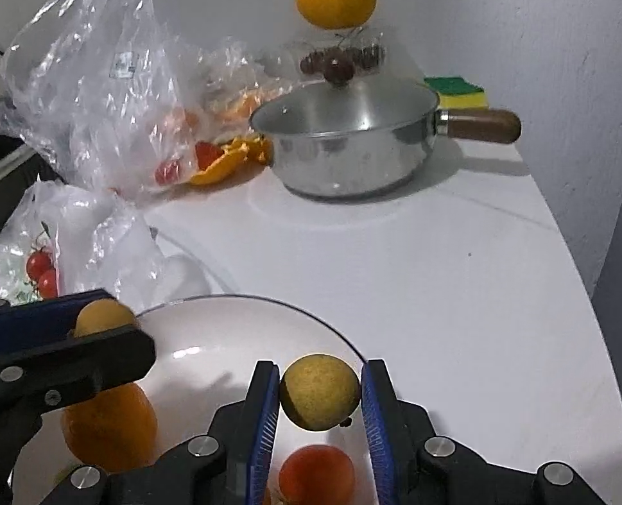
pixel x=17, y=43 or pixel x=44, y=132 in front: Pixel x=17, y=43.
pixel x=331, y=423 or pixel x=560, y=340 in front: Pixel x=331, y=423.
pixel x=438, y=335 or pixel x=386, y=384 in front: Pixel x=386, y=384.
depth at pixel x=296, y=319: 18.3 cm.
